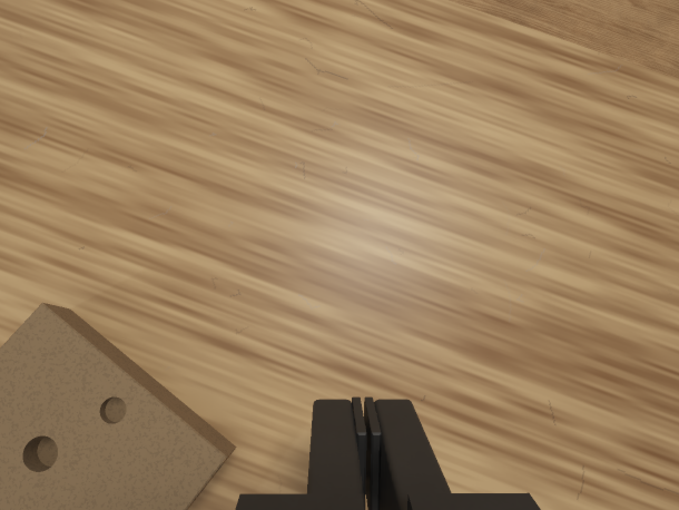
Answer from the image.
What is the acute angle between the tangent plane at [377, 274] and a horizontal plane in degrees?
0°
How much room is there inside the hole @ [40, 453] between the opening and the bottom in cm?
0.8 centimetres
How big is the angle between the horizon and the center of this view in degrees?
75°
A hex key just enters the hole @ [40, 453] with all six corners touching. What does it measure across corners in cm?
1.1 centimetres
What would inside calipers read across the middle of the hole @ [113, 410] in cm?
0.9 centimetres
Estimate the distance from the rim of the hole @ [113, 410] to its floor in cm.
0.4 centimetres
